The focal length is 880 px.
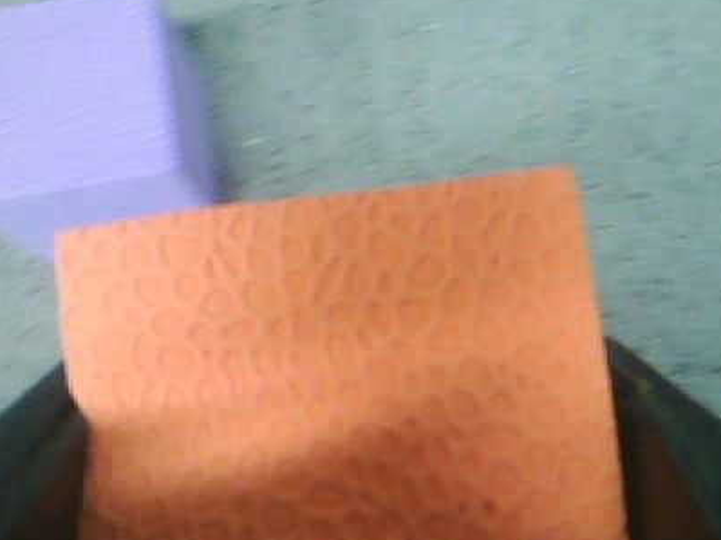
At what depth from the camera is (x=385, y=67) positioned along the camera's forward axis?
0.301 m

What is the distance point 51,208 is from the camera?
0.244 m

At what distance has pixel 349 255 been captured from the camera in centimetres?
9.9

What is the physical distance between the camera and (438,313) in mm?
99

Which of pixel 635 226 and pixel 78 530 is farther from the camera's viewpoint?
pixel 635 226

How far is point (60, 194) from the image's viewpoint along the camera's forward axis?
23.5 centimetres

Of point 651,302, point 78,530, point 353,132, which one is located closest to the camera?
point 78,530

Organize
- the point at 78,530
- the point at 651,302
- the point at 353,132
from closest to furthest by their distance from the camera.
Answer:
the point at 78,530 → the point at 651,302 → the point at 353,132

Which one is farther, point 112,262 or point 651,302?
point 651,302

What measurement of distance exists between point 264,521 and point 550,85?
0.231m

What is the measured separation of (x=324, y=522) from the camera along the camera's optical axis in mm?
96

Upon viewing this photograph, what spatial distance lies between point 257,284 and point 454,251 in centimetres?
2.2

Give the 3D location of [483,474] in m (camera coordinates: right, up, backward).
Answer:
(0.013, -0.022, -0.098)

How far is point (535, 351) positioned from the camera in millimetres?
99

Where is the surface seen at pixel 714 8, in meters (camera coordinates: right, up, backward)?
(0.120, 0.089, -0.298)

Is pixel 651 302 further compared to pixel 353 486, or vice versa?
pixel 651 302

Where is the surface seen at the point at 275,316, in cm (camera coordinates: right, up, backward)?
(-0.9, -0.5, -9.8)

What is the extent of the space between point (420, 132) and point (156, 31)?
0.312ft

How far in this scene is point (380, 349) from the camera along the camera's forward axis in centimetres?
9.8

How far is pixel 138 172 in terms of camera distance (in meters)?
0.232

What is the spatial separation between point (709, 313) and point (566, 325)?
0.192 meters

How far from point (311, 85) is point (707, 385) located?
6.17 inches
